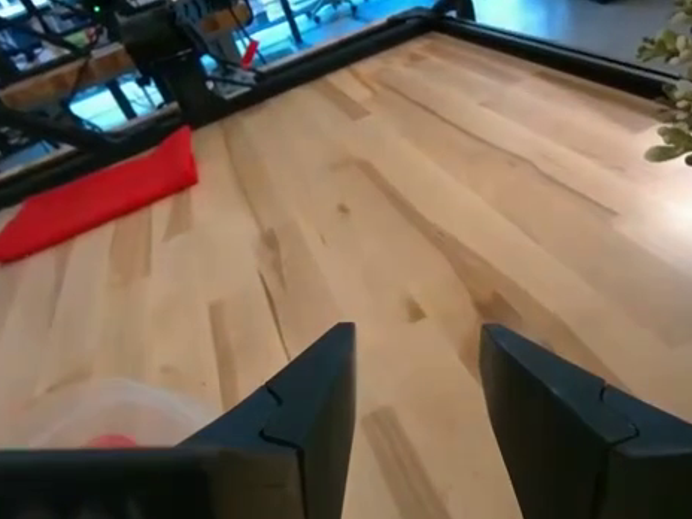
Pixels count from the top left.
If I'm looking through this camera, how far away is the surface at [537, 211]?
33.3 cm
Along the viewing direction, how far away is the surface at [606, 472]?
5.7 cm
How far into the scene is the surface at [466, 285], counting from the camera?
30.0 cm
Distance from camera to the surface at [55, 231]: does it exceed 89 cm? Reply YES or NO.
NO
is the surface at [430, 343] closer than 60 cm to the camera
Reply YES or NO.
YES
